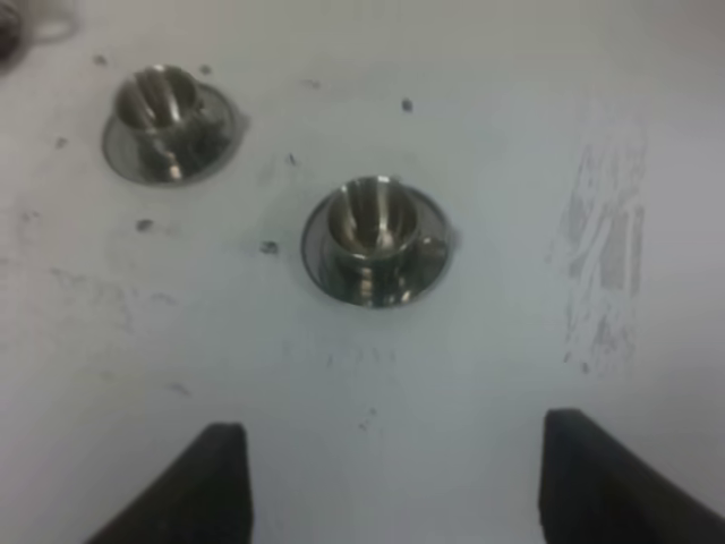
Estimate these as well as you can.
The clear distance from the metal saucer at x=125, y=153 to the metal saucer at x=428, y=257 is 8.3 centimetres.
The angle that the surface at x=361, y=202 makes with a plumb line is 32 deg.
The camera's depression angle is 60 deg.
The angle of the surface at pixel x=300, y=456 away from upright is 90 deg.
